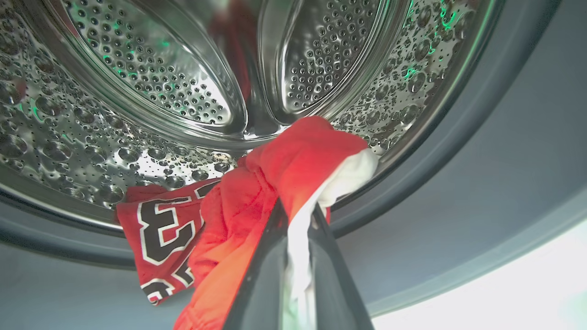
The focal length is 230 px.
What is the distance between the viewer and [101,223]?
0.480 ft

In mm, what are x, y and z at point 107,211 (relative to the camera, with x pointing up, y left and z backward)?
(-33, 129, -153)

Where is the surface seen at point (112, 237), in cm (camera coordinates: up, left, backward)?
(-4.9, 12.0, -14.6)

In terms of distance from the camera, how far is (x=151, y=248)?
0.146 meters

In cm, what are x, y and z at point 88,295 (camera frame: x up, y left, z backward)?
(-7.0, 10.9, -11.5)

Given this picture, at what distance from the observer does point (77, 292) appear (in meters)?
0.112

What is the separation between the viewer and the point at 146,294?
0.129m

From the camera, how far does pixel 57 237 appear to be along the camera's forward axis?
4.93 inches

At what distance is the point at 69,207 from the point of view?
13.9cm

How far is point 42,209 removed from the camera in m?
0.129

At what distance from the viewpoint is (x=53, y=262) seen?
0.378ft

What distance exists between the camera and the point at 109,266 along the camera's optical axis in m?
0.132
